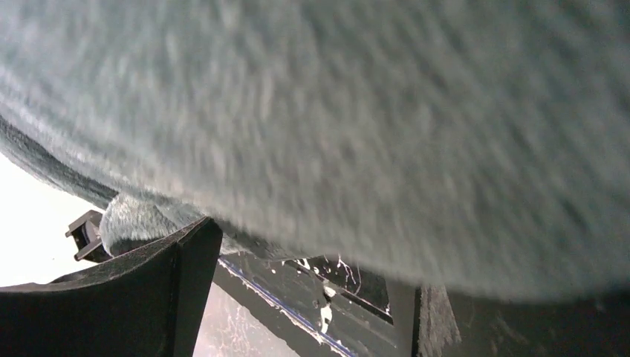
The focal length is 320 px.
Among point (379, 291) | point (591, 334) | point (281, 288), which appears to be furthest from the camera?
point (281, 288)

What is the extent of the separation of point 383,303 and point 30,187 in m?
0.78

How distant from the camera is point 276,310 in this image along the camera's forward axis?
0.40 meters

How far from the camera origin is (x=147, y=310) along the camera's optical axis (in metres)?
0.08

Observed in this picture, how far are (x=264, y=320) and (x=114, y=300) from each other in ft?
1.30

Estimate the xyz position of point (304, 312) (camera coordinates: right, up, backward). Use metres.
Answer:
(-0.013, -0.148, -0.364)

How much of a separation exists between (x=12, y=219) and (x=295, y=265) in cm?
68.1

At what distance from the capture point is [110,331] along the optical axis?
67 mm

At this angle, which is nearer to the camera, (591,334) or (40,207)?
(591,334)

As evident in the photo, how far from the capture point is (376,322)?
28.7 cm

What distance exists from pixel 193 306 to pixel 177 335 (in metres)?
0.01

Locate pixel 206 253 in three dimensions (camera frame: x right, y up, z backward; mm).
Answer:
(-43, -28, -127)

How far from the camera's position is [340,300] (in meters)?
0.31

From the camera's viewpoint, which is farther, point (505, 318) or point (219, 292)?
point (219, 292)

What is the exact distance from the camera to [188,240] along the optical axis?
0.11 metres

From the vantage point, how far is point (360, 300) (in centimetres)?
29.4

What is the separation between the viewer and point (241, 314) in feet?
1.58
